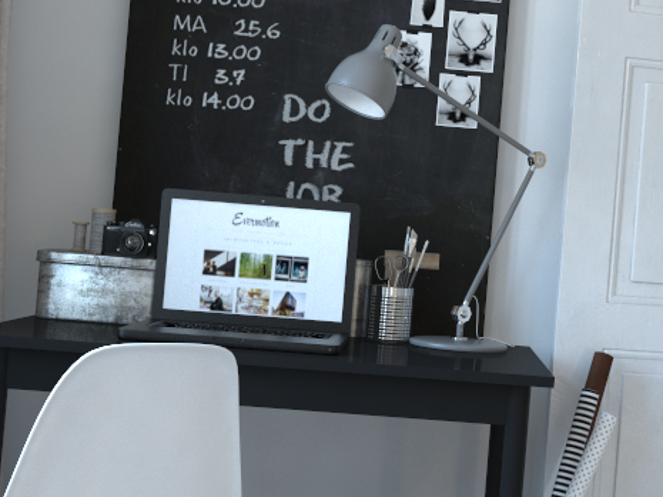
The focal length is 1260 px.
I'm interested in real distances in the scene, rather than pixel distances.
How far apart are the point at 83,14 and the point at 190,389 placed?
1.57 meters

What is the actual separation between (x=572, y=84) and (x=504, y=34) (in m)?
0.23

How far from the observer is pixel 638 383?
3.06 metres

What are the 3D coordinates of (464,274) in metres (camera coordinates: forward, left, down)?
(3.17, -0.33, 0.07)

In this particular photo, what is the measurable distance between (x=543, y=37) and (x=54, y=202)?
131 centimetres

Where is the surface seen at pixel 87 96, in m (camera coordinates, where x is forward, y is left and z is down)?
(3.30, 0.61, -0.39)

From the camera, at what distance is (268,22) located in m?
3.21

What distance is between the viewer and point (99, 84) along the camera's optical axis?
3302mm

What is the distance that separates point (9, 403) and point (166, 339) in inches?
35.8

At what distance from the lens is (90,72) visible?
3304 mm

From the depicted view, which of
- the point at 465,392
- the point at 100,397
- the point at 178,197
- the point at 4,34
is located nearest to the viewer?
the point at 100,397

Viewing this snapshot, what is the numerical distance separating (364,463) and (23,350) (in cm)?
102

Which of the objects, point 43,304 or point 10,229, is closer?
point 43,304

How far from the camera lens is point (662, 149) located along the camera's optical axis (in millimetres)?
3049

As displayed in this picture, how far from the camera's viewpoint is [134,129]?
3237 millimetres

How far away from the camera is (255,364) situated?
2496 mm

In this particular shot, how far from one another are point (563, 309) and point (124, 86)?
1227 mm

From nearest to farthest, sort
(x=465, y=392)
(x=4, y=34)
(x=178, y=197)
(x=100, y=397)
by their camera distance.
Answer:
(x=100, y=397)
(x=465, y=392)
(x=178, y=197)
(x=4, y=34)

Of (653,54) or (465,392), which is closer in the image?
(465,392)

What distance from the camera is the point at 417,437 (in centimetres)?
325

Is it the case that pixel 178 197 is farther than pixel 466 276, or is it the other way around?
pixel 466 276

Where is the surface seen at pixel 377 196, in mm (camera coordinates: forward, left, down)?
(3190, -116, -131)

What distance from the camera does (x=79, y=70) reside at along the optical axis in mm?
3305
